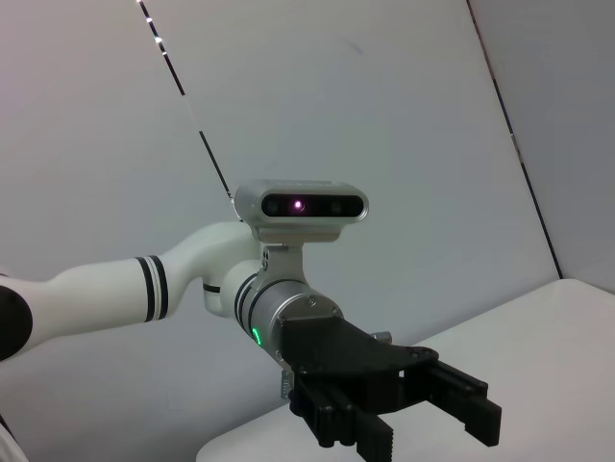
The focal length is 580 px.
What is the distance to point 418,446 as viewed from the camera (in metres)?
0.626

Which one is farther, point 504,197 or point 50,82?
point 504,197

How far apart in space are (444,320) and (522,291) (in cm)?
12.6

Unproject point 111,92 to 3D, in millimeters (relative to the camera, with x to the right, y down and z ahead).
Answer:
(-240, -166, 697)

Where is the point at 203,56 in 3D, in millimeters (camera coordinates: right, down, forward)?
(-135, -214, 713)

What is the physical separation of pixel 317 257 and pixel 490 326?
0.850 feet

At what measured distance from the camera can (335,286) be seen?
821mm

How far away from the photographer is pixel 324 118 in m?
0.764

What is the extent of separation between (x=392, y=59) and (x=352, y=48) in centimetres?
5.6

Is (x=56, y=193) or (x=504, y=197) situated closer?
(x=56, y=193)

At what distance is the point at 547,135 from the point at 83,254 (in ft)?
1.999

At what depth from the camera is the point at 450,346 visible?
0.810 m

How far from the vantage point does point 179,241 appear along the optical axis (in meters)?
0.755

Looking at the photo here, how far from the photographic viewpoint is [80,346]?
0.760m

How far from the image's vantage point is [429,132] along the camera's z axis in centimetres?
80.3

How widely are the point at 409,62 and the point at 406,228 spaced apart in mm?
227

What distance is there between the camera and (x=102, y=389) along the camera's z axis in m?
0.781

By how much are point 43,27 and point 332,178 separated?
38.5 centimetres

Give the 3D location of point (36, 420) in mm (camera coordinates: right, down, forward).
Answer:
(-363, 246, 770)

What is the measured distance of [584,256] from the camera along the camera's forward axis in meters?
0.826

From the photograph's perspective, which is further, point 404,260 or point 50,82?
point 404,260
